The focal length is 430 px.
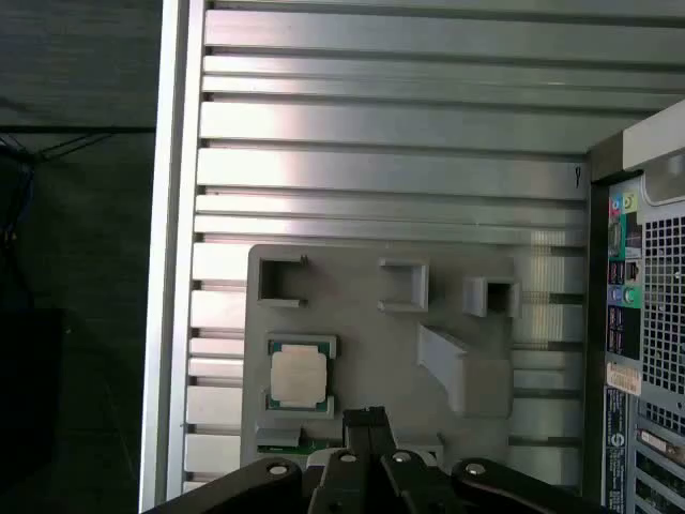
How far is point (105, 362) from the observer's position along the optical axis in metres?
1.194

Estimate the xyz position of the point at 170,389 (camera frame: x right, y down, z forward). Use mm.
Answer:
(-142, 107, 353)

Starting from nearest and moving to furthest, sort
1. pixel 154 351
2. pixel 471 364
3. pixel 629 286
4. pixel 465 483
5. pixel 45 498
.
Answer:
pixel 465 483 → pixel 471 364 → pixel 629 286 → pixel 154 351 → pixel 45 498

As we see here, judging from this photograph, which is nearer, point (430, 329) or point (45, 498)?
point (430, 329)

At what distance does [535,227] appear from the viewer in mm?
356

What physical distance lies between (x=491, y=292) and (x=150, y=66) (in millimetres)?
1268

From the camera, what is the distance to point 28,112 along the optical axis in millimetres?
1233

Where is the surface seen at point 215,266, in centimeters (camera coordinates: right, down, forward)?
(-10.4, 0.4, 35.6)

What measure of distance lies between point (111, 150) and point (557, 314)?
1263 mm

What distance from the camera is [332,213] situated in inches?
14.05

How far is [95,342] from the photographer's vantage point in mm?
1196

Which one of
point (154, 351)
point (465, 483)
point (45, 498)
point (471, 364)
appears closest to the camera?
point (465, 483)

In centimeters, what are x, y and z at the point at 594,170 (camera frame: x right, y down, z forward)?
(20.2, -7.2, 33.4)

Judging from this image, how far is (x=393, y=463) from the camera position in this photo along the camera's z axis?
0.357 ft

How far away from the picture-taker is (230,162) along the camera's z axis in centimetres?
35.8

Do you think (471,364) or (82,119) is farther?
(82,119)

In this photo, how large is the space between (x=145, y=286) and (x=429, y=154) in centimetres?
106.6

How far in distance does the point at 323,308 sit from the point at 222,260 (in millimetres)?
94

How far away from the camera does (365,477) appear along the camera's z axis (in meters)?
0.101

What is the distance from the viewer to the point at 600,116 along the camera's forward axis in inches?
14.05

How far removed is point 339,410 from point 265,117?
0.823 ft

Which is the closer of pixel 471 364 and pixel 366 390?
pixel 471 364

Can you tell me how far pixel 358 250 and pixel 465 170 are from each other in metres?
0.113
